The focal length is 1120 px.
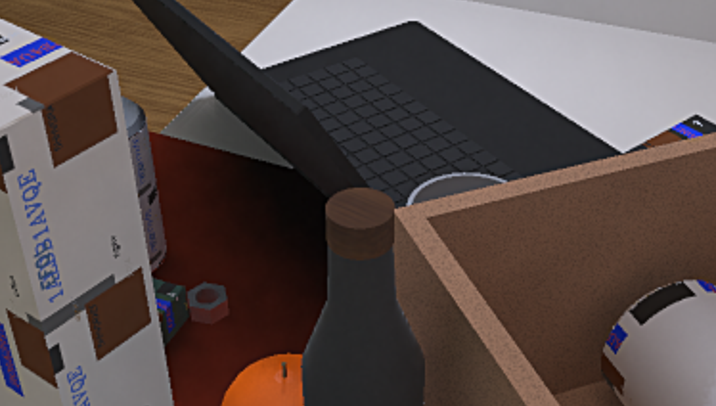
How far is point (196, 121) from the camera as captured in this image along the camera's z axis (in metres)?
0.982

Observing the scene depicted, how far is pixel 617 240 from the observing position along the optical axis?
644 mm

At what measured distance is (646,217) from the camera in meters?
0.642

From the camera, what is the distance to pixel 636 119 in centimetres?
97.5

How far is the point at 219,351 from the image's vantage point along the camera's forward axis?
748mm
